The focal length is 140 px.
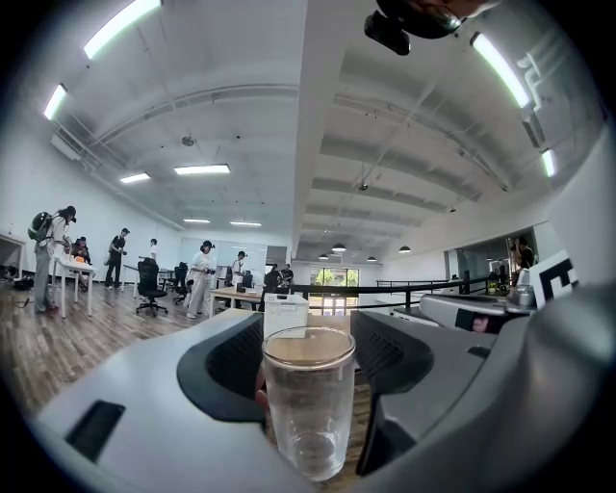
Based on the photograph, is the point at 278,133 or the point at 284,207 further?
the point at 284,207

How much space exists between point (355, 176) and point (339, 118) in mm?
2001

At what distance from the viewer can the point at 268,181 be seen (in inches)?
168.63

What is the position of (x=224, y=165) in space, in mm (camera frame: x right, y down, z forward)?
(-1497, -1437, 2252)

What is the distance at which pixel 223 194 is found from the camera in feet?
16.123

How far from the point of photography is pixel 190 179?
3.841 metres

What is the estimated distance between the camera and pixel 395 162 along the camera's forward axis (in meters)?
2.986

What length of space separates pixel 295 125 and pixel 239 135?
1229mm

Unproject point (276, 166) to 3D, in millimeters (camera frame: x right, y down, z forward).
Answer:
(-815, -2103, 3608)

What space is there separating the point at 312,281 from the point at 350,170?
5.398 meters

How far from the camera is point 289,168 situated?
144.43 inches

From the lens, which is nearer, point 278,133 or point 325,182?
point 278,133

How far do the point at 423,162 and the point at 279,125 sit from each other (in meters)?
3.541

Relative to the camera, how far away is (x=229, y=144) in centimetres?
275.7

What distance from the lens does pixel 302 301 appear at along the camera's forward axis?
81.8cm

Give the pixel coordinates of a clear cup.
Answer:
(308,405)

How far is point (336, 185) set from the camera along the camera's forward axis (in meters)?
4.455

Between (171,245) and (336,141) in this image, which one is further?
(171,245)
